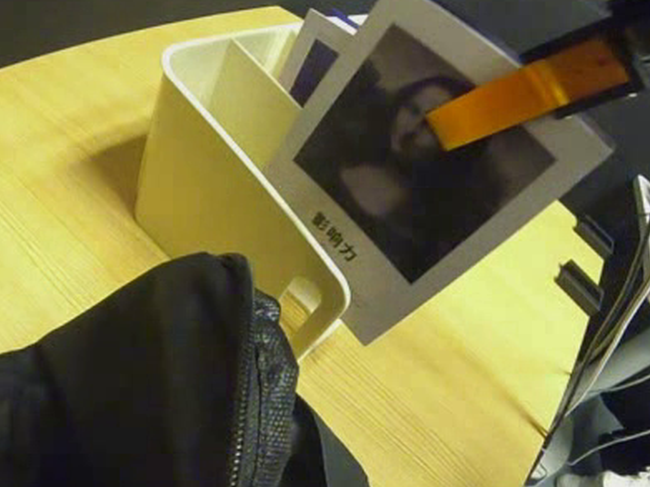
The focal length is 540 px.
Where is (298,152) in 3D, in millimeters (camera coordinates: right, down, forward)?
(-17, -75, 381)

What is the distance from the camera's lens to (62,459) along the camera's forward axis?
0.27 meters

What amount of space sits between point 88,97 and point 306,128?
0.35m

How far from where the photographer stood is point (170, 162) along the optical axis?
40.4 centimetres

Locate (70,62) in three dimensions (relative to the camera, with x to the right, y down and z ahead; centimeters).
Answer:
(-31.3, -28.4, 60.7)

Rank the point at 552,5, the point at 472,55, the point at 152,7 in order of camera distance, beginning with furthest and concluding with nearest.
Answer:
the point at 552,5, the point at 152,7, the point at 472,55

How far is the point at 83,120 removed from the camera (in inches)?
21.68

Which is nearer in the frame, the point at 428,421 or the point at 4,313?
the point at 4,313

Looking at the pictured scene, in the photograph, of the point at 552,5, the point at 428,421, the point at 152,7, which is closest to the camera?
the point at 428,421

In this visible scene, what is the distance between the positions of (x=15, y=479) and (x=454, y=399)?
42.3 cm

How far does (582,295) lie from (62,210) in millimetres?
724

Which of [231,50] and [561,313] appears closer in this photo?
[231,50]

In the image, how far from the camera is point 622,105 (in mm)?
1162

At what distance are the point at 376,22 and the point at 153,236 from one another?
303 mm

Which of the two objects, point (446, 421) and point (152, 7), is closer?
point (446, 421)

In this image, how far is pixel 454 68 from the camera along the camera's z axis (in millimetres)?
289

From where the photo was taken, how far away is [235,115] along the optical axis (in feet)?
1.41

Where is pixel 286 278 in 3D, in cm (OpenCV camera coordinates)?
(-2.7, 2.8, 38.2)

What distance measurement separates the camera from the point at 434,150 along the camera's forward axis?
0.32m

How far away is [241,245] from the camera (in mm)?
393

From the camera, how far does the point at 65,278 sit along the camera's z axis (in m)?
0.42

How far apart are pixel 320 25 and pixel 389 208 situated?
0.592 feet

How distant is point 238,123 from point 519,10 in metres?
0.98
